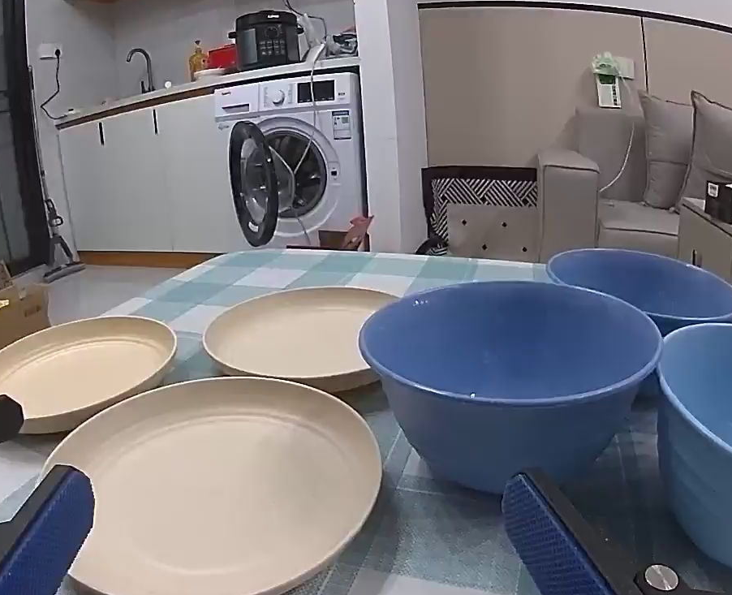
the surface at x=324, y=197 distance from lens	190.4 centimetres.
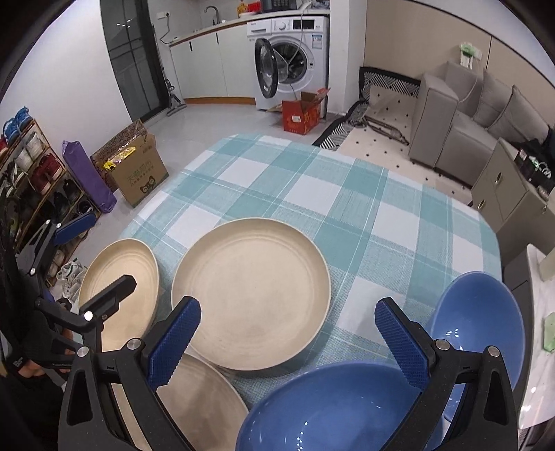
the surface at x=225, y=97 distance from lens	172.6 centimetres.
